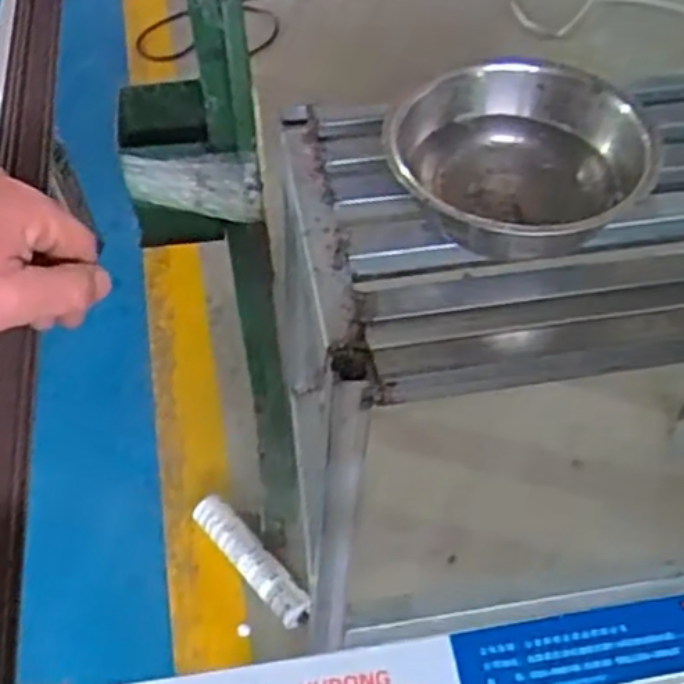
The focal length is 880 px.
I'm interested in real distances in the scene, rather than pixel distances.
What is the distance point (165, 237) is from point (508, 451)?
0.667m

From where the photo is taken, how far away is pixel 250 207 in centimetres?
97.5

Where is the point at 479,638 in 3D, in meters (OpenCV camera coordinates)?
(0.050, 0.108, 0.324)

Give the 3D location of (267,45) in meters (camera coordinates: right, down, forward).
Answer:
(-0.182, -0.721, 2.126)

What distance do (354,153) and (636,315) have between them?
0.274 metres

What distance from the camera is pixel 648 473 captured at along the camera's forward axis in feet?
4.533

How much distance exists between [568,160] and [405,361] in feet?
0.773

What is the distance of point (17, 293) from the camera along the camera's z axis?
40.4cm

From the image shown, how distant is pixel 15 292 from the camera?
1.324 feet

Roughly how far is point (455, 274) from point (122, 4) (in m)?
1.724

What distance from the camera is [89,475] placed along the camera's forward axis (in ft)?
4.694

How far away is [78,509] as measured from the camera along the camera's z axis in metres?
1.406

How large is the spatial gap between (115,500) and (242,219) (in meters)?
0.600

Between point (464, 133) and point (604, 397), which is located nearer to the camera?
point (464, 133)

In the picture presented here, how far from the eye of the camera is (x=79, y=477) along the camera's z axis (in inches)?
56.46

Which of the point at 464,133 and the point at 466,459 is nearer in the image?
the point at 464,133

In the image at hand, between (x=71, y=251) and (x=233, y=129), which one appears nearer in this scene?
(x=71, y=251)

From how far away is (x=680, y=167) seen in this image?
0.767m

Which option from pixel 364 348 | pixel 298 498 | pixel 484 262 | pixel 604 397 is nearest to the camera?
pixel 364 348

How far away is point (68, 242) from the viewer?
17.06 inches

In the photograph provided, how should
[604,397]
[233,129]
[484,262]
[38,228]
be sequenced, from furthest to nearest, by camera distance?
[604,397]
[233,129]
[484,262]
[38,228]

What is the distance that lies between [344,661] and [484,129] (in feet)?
1.719

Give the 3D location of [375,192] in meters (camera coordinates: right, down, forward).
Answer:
(0.028, -0.124, 0.729)
